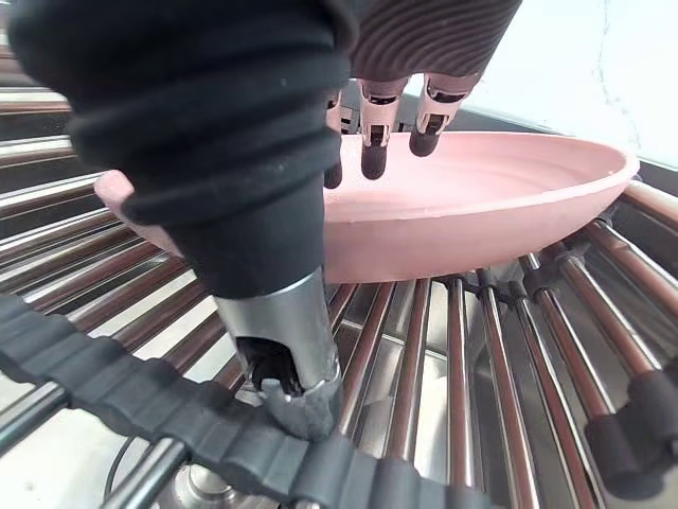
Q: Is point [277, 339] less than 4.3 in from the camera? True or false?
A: True.
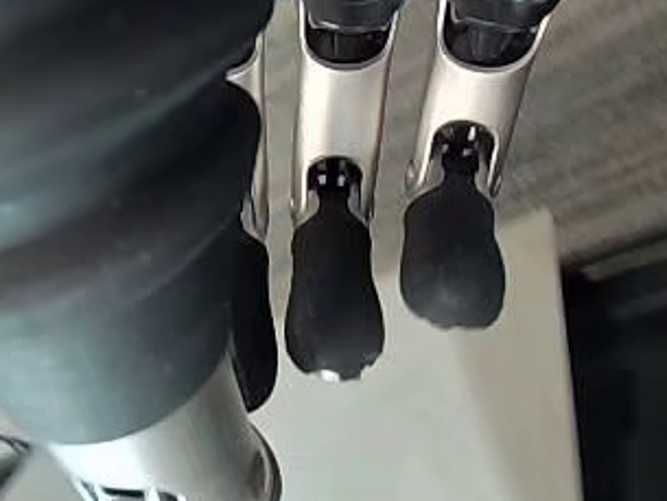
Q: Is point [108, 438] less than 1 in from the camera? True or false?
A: False.
